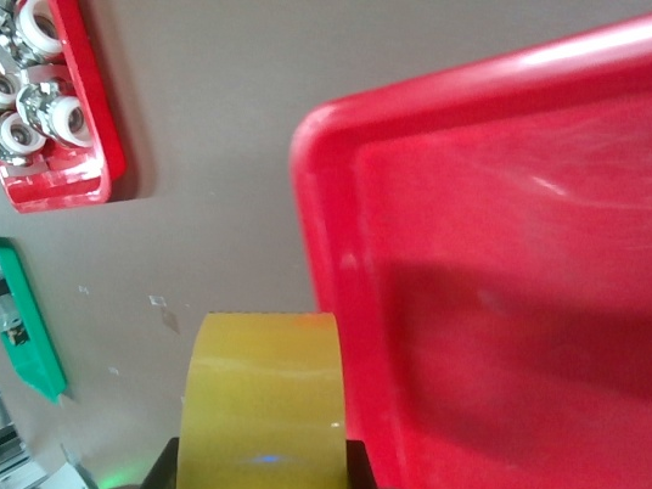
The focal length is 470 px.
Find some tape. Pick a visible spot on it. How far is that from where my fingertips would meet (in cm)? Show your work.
Where the fingertips would meet: at (270, 465), depth ≈ 16.4 cm
Tape: at (262, 475), depth ≈ 13.5 cm
Ahead = object depth - fingertip depth = 13.5 - 16.4 = -2.9 cm
Right of the fingertips ≈ 0.0 cm
Down from the fingertips ≈ -0.8 cm
Distance = sqrt(ahead^2 + right^2 + down^2) = sqrt((-2.9)^2 + 0.0^2 + (-0.8)^2) = 3.0 cm
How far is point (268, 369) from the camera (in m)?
0.151
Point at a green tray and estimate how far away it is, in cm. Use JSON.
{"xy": [43, 371], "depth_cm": 88.8}
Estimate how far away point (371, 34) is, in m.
0.235
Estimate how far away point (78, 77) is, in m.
0.393
